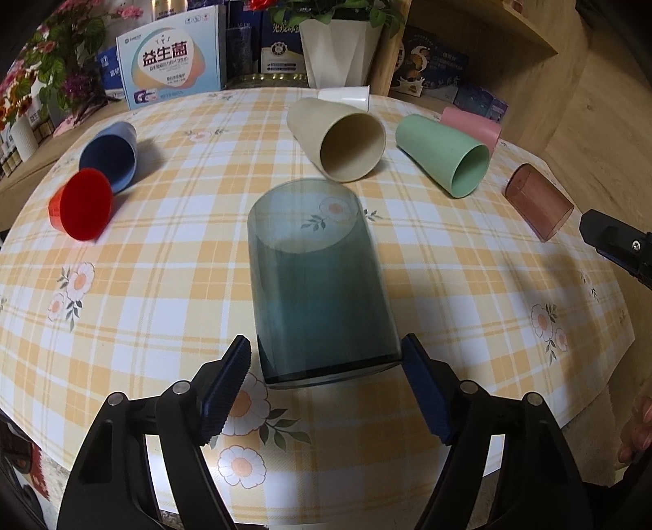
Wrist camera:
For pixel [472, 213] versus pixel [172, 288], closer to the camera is pixel [172, 288].
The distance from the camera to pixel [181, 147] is 0.247 m.
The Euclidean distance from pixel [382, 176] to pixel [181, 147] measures 0.242 m.
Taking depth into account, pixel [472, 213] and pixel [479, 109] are 0.588 m apart.
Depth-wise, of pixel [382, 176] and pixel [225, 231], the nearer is pixel [225, 231].
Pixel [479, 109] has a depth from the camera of 0.523 m.
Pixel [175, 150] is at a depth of 0.243 m.
